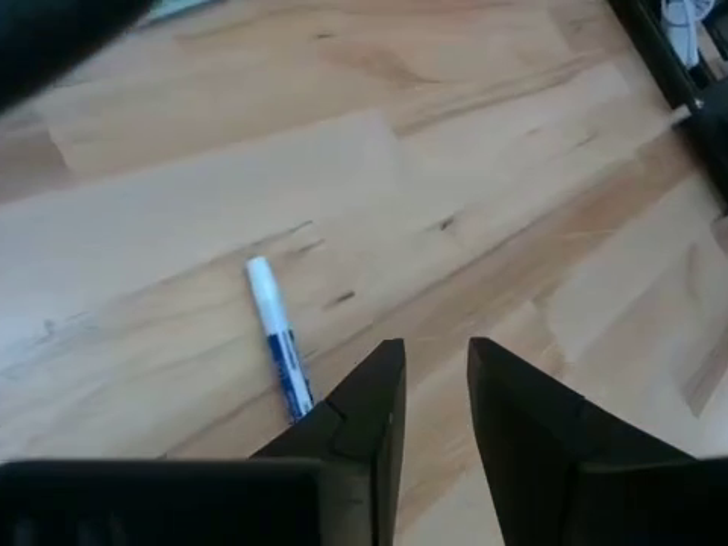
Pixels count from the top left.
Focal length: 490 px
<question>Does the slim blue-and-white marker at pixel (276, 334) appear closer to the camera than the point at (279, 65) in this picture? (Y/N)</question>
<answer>Y</answer>
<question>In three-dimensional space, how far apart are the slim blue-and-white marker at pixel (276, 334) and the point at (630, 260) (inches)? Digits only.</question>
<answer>10</answer>
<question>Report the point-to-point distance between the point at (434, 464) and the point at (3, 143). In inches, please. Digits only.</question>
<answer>8</answer>
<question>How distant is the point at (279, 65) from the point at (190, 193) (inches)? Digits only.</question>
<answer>3</answer>
